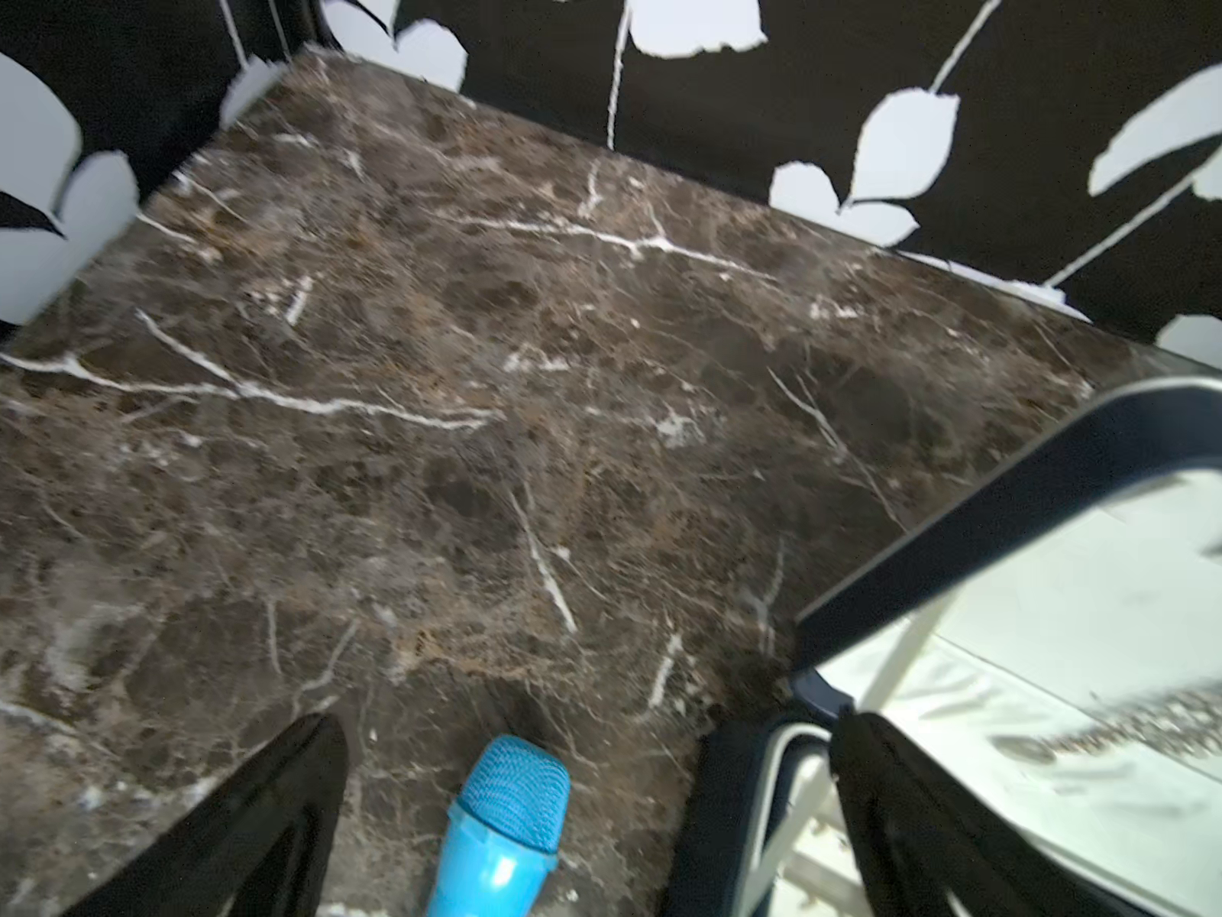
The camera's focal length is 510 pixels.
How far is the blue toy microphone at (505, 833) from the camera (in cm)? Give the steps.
Physical size ≈ 4.4 cm
Edge pixels: (450, 822), (557, 845)
Apparent size = √((557 − 450)² + (845 − 822)²) = 109 px
Depth = focal length × physical size / apparent size = 510 × 4.4 / 109 = 20.6 cm
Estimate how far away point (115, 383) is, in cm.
30.3
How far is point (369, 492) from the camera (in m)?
0.299
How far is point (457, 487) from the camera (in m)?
0.309
